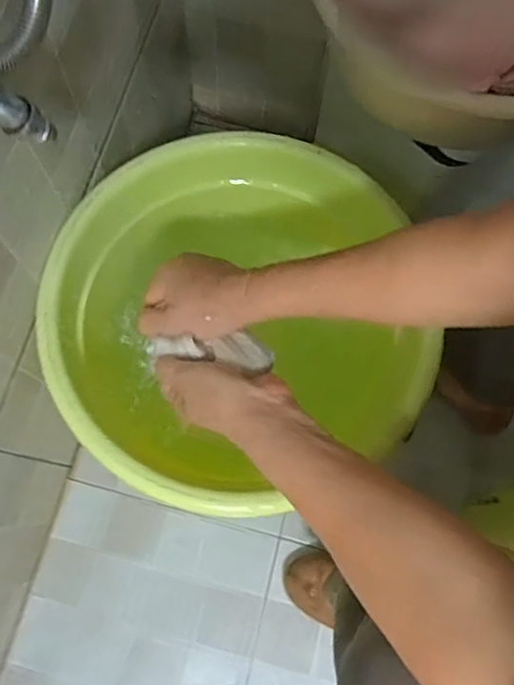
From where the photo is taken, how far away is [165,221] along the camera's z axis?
628mm

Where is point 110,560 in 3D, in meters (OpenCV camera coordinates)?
(-0.191, 0.283, 0.737)

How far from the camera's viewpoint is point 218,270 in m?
0.460

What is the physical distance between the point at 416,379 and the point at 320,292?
5.28 inches

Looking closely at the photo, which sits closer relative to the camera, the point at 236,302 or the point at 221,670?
the point at 236,302

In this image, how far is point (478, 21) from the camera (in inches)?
16.80

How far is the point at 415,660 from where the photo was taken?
30.9 centimetres

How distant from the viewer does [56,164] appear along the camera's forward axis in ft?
1.627

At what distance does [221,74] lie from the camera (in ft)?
2.754

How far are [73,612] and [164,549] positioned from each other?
0.133m

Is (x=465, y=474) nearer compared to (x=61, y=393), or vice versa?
(x=61, y=393)

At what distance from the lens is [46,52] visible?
0.436m

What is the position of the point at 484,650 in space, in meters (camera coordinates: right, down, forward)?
(0.114, 0.155, 0.292)

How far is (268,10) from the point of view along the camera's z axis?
720mm

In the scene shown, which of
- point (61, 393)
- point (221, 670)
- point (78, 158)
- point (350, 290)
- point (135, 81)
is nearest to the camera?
point (350, 290)

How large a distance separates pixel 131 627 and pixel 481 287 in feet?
1.992

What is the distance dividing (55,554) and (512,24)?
74.8 cm

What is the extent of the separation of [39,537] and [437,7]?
71.4 centimetres

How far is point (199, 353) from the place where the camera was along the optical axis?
0.443m

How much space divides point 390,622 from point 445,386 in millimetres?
499

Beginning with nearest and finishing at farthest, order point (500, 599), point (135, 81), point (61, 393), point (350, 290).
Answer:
1. point (500, 599)
2. point (350, 290)
3. point (61, 393)
4. point (135, 81)

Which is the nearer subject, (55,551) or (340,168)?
(340,168)

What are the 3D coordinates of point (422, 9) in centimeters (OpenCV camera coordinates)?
(12.6, -25.6, 42.9)
